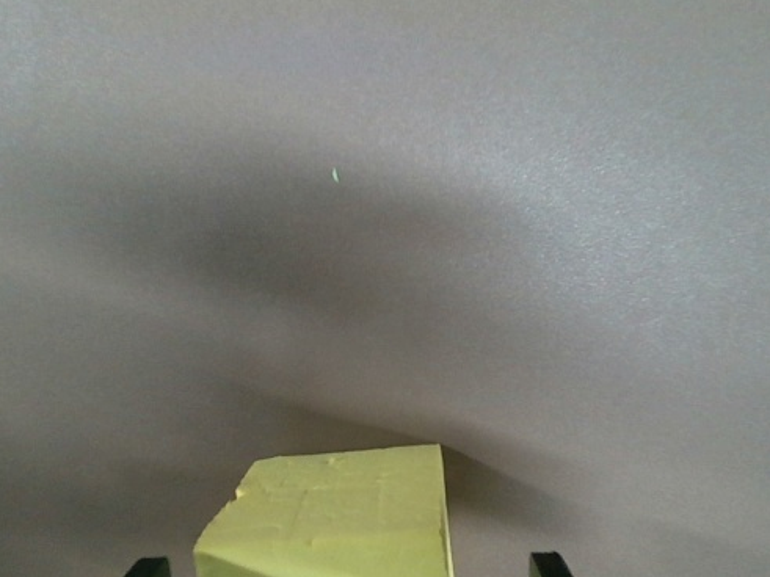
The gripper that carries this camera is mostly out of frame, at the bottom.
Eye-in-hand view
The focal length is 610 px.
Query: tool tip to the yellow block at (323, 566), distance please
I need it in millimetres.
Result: 25 millimetres.
